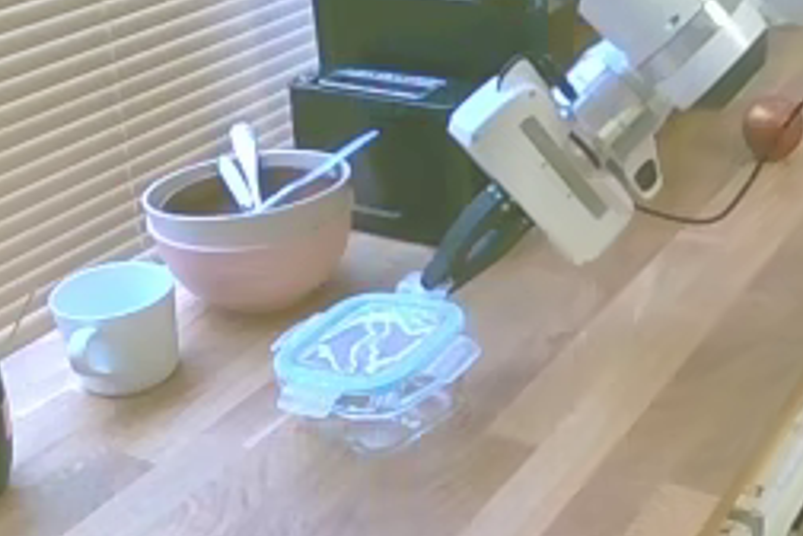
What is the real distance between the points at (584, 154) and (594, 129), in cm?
2.5
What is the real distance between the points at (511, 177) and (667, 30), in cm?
17.3
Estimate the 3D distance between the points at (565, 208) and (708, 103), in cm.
16.6
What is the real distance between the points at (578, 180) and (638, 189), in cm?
5.5
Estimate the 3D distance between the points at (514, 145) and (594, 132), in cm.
6.4
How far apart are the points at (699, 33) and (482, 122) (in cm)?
17.3
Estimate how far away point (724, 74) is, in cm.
90.0
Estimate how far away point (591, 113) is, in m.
0.984
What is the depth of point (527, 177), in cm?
99.8
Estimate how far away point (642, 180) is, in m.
1.045
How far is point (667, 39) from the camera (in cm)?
89.7
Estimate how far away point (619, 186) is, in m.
1.041
